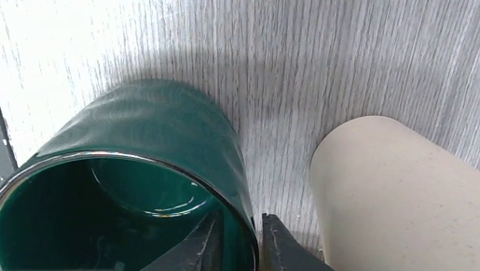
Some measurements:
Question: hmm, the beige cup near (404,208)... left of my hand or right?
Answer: Right.

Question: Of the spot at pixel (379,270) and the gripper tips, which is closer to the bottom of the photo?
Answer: The spot at pixel (379,270).

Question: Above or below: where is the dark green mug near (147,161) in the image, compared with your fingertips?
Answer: Above.

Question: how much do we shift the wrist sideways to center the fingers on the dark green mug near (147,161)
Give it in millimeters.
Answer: Left by 26 mm.

